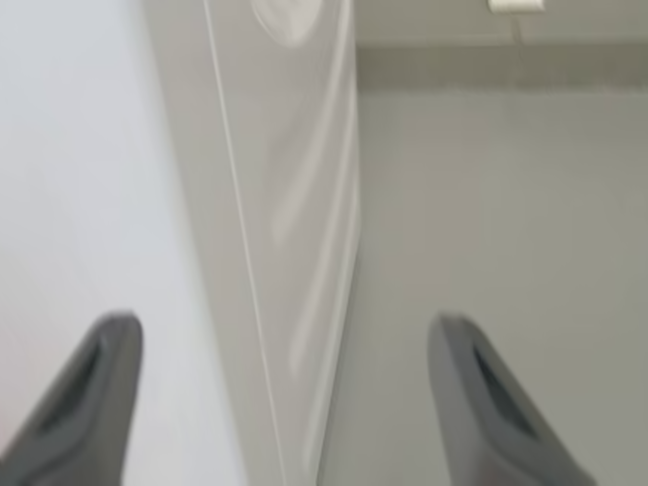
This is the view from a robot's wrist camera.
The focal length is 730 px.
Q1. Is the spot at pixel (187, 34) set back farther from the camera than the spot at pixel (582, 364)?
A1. No

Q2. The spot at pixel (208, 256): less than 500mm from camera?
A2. Yes

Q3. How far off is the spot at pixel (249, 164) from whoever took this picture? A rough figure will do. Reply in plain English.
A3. Approximately 304mm.

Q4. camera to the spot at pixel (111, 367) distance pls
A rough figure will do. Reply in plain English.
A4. 88mm from the camera.

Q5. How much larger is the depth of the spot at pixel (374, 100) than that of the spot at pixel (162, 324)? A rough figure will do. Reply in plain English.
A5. Just about 782mm.

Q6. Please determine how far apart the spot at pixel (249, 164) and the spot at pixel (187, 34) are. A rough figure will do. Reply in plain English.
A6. ~84mm

